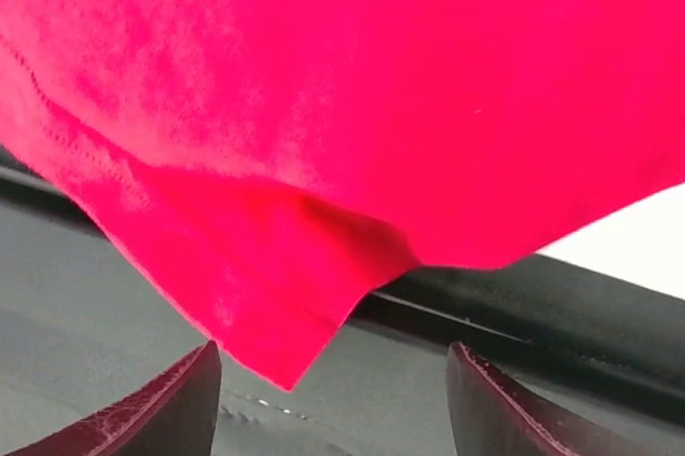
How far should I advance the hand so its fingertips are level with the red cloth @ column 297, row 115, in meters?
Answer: 0.038
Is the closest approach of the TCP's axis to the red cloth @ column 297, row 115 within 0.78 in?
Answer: No
